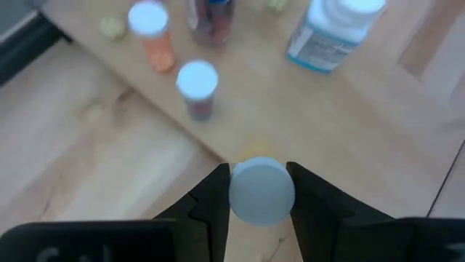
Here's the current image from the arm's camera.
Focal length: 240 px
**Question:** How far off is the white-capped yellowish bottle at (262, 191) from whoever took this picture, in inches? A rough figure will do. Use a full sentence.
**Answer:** Looking through the camera, the white-capped yellowish bottle at (262, 191) is about 4 inches away.

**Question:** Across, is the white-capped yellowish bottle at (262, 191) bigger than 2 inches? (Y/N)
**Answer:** N

